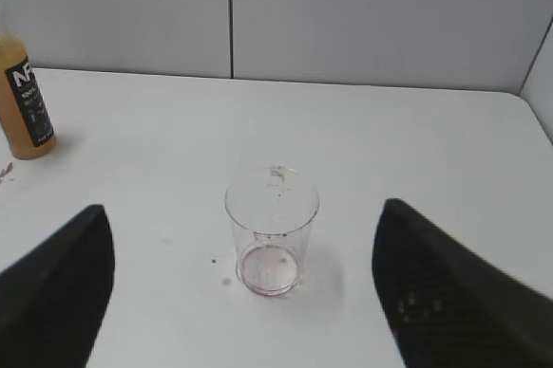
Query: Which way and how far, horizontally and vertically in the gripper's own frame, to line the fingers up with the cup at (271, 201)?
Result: To line the gripper up with the cup at (271, 201) in its own frame, it should move 0.026 meters to the right and 0.139 meters down.
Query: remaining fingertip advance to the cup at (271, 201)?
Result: The approach depth from the fingertips to the cup at (271, 201) is about 0.246 meters.
